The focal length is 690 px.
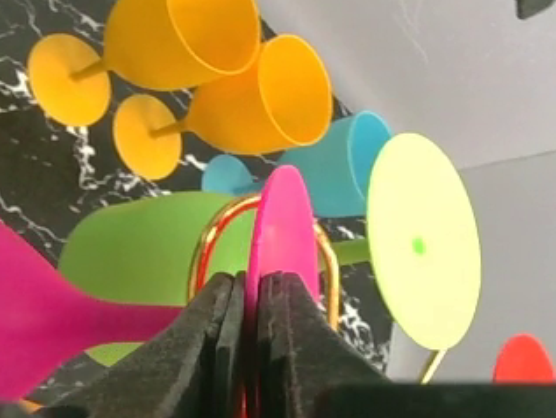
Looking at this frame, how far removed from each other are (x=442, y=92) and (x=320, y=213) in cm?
34.4

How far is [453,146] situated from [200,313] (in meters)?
0.865

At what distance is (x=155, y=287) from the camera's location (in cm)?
27.7

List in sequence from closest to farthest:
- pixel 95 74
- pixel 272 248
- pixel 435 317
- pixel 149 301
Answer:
1. pixel 272 248
2. pixel 435 317
3. pixel 149 301
4. pixel 95 74

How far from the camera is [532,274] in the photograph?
82.9cm

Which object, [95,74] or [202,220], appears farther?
[95,74]

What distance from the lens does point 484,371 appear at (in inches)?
31.74

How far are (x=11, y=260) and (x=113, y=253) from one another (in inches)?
4.79

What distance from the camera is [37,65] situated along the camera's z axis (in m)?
0.519

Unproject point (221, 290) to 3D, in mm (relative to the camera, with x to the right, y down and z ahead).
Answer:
(-10, 15, 128)

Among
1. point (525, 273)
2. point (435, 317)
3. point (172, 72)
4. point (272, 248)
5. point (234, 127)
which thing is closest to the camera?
point (272, 248)

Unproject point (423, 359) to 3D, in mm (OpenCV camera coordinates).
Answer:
(179, 184, 846)

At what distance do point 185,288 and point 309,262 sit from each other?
101 millimetres

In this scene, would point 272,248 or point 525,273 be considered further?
point 525,273

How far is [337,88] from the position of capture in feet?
2.811

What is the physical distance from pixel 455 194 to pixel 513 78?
1.945 feet

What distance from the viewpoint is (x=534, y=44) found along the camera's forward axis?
74.3 centimetres

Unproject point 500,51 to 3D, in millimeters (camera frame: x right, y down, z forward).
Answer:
(249, -175, 764)

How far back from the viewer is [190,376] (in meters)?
0.085

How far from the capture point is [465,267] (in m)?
0.255

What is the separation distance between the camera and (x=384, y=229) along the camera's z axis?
220mm

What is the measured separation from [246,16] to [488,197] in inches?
21.76

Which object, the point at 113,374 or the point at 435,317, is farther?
the point at 435,317
